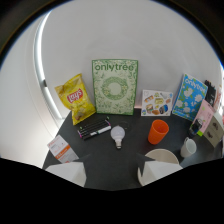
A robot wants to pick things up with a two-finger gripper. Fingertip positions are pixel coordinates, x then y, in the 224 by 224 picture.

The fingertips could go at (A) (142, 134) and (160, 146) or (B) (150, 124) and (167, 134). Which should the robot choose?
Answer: B

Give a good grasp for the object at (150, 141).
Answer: [[148, 126], [167, 136]]

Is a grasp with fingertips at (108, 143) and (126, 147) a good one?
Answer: No

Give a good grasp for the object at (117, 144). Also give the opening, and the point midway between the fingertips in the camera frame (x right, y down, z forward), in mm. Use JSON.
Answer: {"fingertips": [[108, 135], [125, 140]], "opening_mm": 73, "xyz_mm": [19, 99, 335]}

